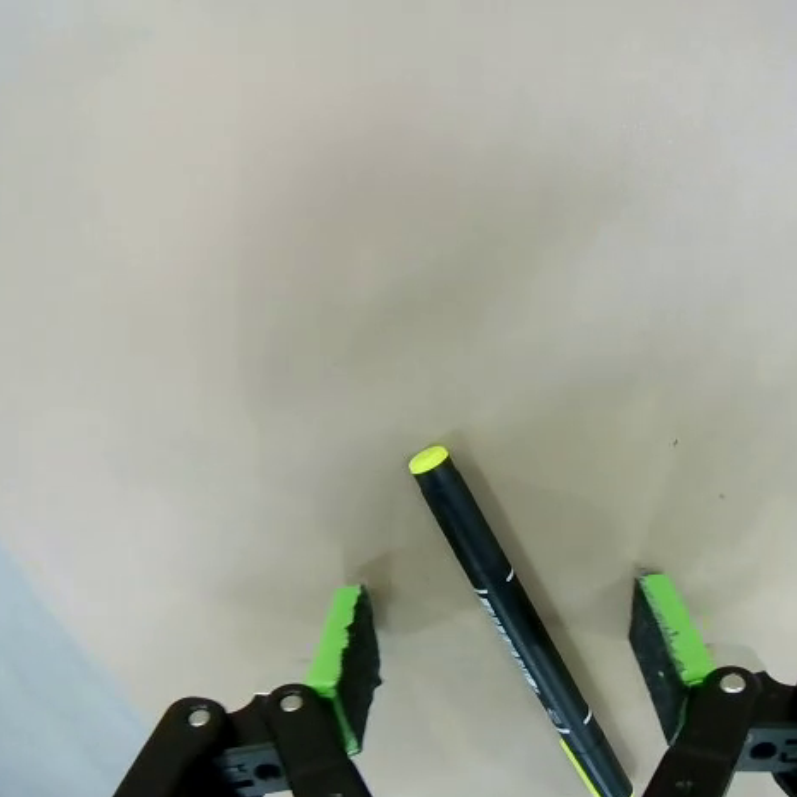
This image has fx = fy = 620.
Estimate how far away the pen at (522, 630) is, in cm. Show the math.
Actual size: about 1.0 cm
Edge pixels: (505, 640), (541, 620)
Apparent size = sqrt((541 - 505)^2 + (640 - 620)^2) = 41 px
Distance = focal length * actual size / apparent size = 620 * 1.0 / 41 = 15.1 cm
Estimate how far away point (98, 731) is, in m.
0.196
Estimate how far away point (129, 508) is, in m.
0.154
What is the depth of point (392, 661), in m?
0.161
